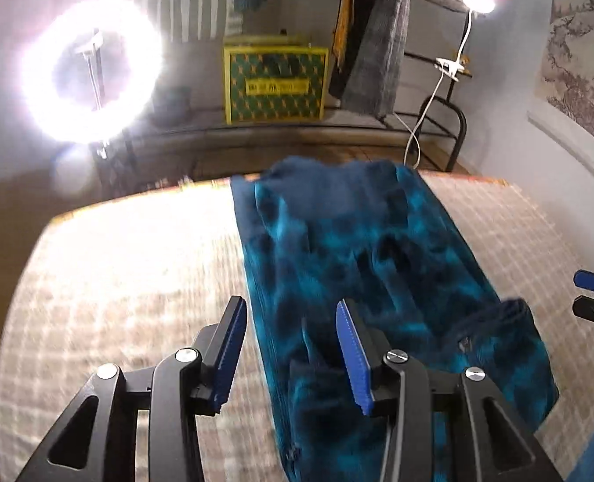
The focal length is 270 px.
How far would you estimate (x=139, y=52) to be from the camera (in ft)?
1.191

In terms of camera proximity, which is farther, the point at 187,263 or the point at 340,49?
the point at 340,49

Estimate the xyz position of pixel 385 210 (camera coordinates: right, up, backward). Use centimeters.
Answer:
(13.4, 4.6, -39.1)

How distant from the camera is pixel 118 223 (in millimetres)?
372

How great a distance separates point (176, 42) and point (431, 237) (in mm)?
919

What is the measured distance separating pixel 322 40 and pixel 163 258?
102.2cm

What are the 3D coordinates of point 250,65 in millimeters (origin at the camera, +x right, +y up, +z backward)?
(-143, 555, -718)

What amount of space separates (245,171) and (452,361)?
102.9cm

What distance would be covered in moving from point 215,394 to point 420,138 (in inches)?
66.02

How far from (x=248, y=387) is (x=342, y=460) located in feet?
0.369

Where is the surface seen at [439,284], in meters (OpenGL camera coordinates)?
(0.162, -0.049, -0.276)

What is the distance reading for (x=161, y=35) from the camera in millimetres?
609

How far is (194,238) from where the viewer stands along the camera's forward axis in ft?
1.168

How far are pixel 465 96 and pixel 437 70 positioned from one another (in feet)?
0.818

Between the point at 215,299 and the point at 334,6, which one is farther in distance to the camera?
the point at 334,6

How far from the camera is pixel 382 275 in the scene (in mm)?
272

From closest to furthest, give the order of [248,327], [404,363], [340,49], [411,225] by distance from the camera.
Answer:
[404,363], [248,327], [411,225], [340,49]

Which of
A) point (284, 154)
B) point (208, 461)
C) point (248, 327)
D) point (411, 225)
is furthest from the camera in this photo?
point (284, 154)

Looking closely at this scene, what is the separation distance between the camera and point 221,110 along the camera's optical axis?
3.049ft

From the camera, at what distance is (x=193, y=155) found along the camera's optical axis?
1.137 meters

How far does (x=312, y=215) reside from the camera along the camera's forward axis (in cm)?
39.5

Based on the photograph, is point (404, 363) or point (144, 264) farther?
point (144, 264)

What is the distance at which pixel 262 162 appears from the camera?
114.3cm
